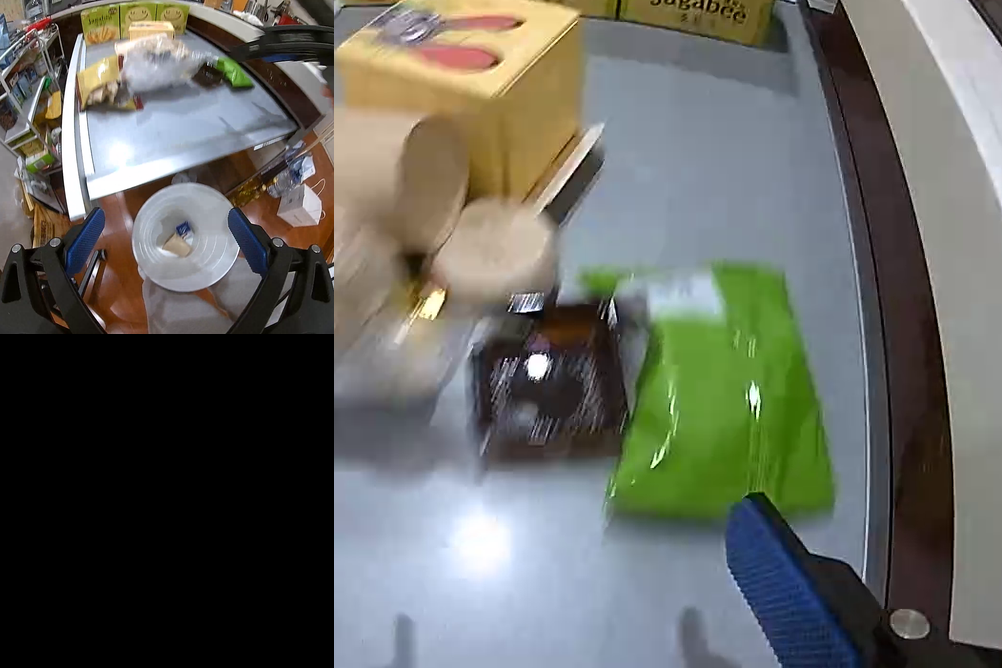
Input: Calculate the distance from the counter @ (973, 139) to the dark wrapper @ (549, 382). [millimeters]
Output: Approx. 168mm
Input: Where along the depth axis is the surface at (915, 259), counting from the camera in millimeters?
Output: Approx. 301mm
Input: Distance of the surface at (573, 471) relative to the green bag @ (726, 396) in millimeters?
Output: Approx. 62mm
Input: Is the yellow box @ (468, 72) more than 100mm from where the picture was taken?
Output: Yes
Input: Which object lies further away from the lens, the counter @ (973, 139) or the dark wrapper @ (549, 382)?
Output: The dark wrapper
Input: Need depth of the green bag @ (726, 396) from the camera. [millimeters]
Output: Approx. 198mm
Input: Depth to the tipped paper cup @ (345, 163), please. [millimeters]
Output: Approx. 180mm
Input: Could you tell me how far apart the tipped paper cup @ (345, 163) and the surface at (915, 259) really are in millimeters?
Output: Approx. 278mm
